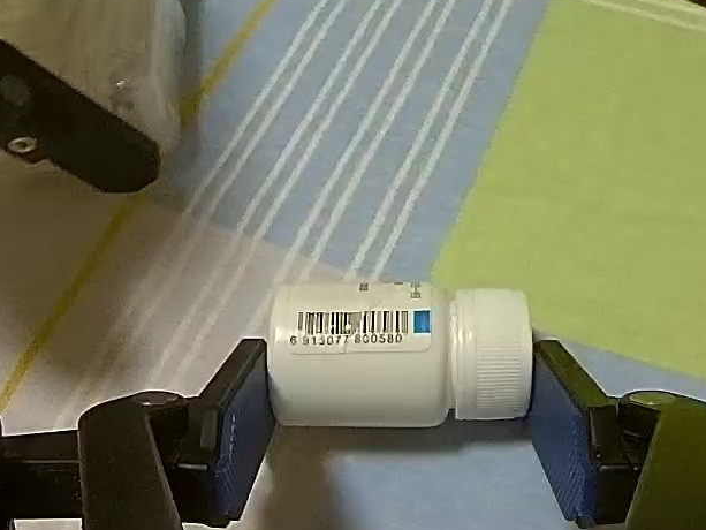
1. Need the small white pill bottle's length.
roughly 0.042 m
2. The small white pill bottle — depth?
roughly 0.132 m
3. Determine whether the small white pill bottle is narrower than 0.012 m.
no
